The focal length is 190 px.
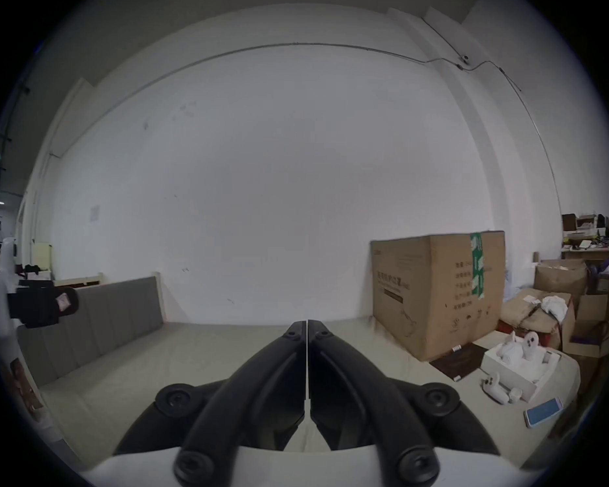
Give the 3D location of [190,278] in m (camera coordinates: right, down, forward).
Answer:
(-0.790, 0.237, 1.118)

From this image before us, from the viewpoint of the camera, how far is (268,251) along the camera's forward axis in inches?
44.71

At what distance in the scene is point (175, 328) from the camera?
968mm

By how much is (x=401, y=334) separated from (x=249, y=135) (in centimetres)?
154.4

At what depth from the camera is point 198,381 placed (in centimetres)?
48.8

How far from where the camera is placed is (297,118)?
116.8cm

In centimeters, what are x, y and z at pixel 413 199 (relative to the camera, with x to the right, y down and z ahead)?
(76.8, -31.2, 114.7)

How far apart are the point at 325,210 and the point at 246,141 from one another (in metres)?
0.76

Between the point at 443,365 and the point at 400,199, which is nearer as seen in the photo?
the point at 443,365

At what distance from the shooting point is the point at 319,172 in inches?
45.47

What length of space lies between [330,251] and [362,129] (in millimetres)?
920

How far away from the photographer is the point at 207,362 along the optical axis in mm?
626

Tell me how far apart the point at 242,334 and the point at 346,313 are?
25.88 inches

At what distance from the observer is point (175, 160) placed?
3.765 feet

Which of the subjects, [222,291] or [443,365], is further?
[222,291]

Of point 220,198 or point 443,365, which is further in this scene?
point 220,198

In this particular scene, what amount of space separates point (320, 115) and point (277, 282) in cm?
122.5

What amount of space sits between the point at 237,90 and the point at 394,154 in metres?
1.41

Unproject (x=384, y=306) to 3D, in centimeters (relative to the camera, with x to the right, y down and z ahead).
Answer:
(45.3, 35.6, 95.0)

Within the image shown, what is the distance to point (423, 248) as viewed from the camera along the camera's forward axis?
23.01 inches

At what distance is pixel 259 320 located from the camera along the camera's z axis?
3.659 feet
